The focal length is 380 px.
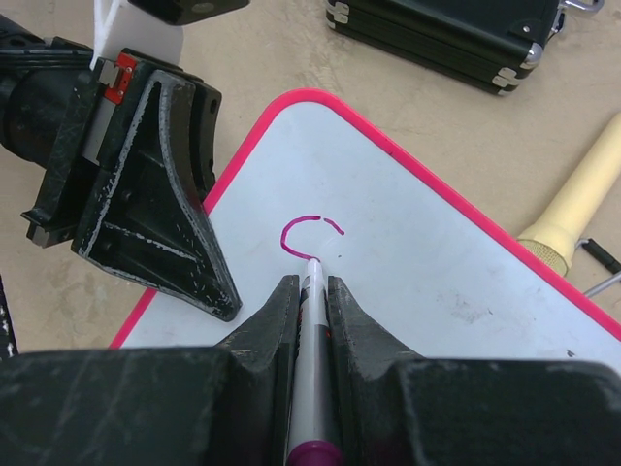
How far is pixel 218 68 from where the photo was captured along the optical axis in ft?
1.249

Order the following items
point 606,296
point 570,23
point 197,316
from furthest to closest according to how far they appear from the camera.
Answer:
point 570,23 > point 606,296 > point 197,316

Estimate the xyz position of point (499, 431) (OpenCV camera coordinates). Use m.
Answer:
(0.015, 0.016, 0.032)

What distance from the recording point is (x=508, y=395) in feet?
0.110

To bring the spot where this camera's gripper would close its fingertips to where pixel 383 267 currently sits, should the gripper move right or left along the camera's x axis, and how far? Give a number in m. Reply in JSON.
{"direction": "right", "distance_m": 0.033}

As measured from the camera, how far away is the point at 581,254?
35.2cm

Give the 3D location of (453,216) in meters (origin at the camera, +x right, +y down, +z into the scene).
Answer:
(0.062, -0.011, 0.174)

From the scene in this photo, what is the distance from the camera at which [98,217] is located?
0.580 feet

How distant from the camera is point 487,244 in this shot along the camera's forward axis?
0.567 feet

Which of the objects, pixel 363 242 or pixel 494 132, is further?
pixel 494 132

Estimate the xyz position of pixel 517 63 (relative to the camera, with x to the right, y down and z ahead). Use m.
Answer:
(0.181, -0.159, 0.342)

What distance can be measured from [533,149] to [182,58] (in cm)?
36.3

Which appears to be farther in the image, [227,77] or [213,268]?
[227,77]

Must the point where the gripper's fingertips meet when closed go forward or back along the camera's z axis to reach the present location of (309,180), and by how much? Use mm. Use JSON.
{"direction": "forward", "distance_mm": 34}

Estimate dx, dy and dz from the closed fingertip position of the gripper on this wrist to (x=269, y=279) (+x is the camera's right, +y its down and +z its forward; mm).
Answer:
(-24, 3, 49)

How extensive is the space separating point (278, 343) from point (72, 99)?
14.3 centimetres

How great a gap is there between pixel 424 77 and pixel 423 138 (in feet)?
0.232

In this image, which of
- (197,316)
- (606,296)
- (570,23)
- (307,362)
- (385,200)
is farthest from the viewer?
(570,23)

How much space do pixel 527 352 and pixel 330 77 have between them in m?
0.314

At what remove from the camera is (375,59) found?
393 mm

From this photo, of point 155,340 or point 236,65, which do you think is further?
point 236,65

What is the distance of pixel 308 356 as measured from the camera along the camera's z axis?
96 mm

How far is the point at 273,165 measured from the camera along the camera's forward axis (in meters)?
0.185

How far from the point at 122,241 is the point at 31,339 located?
200mm

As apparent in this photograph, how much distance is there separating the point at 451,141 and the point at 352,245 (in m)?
0.242

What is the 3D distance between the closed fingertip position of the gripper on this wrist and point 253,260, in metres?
0.058

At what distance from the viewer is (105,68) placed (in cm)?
15.1
